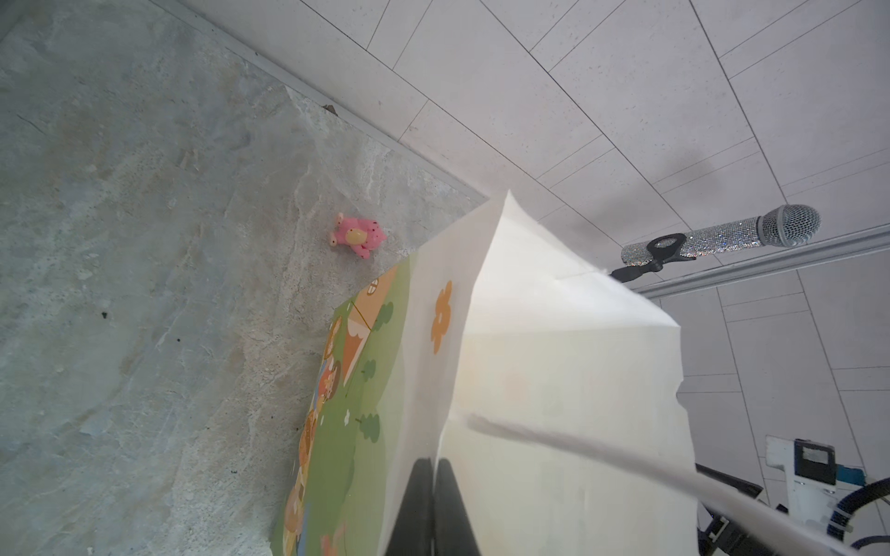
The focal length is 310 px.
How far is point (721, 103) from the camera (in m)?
0.398
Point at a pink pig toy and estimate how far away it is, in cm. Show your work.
Location: (357, 232)
Endpoints: (337, 227), (380, 244)
Size in the image = sqrt((380 - 337)^2 + (244 - 227)^2) = 46 px
Real size: about 5.2 cm
Distance from the camera = focal length * real size / size in the image = 310 * 5.2 / 46 = 35.0 cm
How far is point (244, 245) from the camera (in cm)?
31.3
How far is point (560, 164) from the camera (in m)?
0.510
